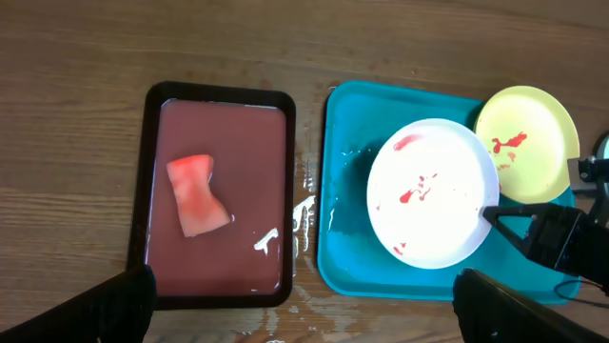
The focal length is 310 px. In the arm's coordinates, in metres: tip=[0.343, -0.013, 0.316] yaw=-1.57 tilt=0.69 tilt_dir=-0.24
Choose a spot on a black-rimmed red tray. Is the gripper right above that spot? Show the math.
Black-rimmed red tray: at (152, 191)
Spot straight below the gripper: (256, 247)
Offset right in the picture ~ -0.134 m
Offset up in the picture ~ 0.069 m
Picture right, in the arm's axes = (cos(yaw), sin(yaw)) = (cos(-1.57), sin(-1.57)) = (0.001, -1.000)
Picture up, in the arm's axes = (-sin(yaw), cos(yaw)) = (1.000, 0.001)
Move = offset right * picture right + offset up * picture up = -0.134 * (0.001, -1.000) + 0.069 * (1.000, 0.001) = (0.069, 0.134) m
Target = tip + move = (0.343, -0.013) + (0.069, 0.134) = (0.412, 0.121) m
Distance to move = sqrt(0.069**2 + 0.134**2) = 0.151 m
Lined up (within 0.02 m)? 0.151 >= 0.02, so no
